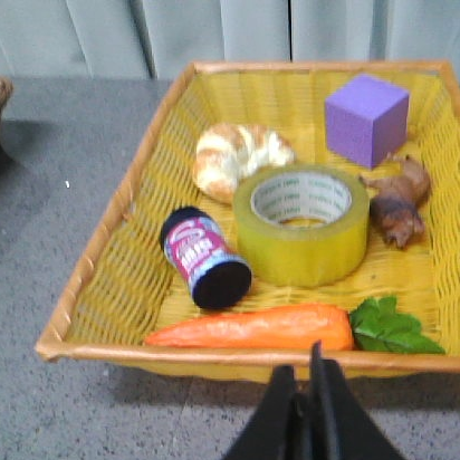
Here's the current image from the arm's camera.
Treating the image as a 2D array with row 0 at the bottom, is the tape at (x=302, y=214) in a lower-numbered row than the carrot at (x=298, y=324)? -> no
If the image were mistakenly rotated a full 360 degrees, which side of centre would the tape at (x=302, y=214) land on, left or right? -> right
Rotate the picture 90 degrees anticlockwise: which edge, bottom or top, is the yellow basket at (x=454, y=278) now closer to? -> top
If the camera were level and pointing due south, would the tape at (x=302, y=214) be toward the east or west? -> west
